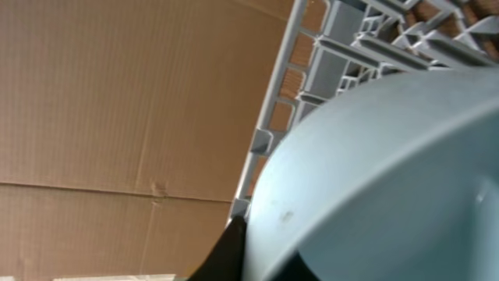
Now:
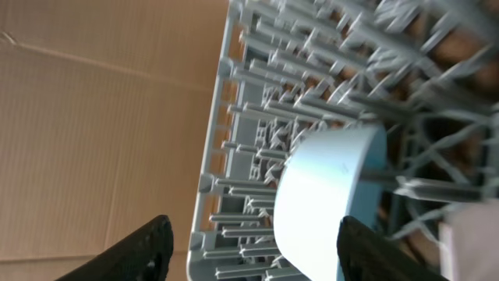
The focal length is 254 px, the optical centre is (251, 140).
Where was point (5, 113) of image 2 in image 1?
[17, 13]
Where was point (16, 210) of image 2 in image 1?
[42, 135]
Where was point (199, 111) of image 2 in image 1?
[256, 40]
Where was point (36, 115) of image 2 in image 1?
[54, 22]
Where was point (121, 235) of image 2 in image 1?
[153, 176]
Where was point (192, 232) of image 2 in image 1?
[237, 197]
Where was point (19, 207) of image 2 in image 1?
[44, 132]
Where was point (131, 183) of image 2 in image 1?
[166, 121]
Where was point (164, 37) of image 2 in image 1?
out of view
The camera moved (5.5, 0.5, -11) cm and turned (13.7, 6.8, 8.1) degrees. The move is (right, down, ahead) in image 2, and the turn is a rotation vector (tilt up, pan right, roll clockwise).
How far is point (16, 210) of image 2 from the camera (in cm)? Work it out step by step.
Match in image 1: (42, 135)
Lens distortion: small
With the camera's turn undone = (42, 135) rotated by (-13.7, -6.8, -8.1) degrees = (-19, 237)
Disparity in x = -19 - 16 = -35 px
Pixels from centre = -19 - 251 = -270 px
Depth = (focal length · move right - pixels from centre · move ahead) / disparity = (254 · 5.5 - (-270) · (-11)) / (-35) = (1397 - 2970) / (-35) = -1573 / (-35) = 44.9 cm
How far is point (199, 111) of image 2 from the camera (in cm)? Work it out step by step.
Match in image 1: (256, 40)
Lens distortion: small
With the camera's turn undone = (256, 40) rotated by (-13.7, -6.8, -8.1) degrees = (217, 107)
Disparity in x = 217 - 199 = 18 px
Pixels from centre = 217 - 251 = -34 px
Depth = (focal length · move right - pixels from centre · move ahead) / disparity = (254 · 5.5 - (-34) · (-11)) / 18 = (1397 - 374) / 18 = 1023 / 18 = 56.8 cm
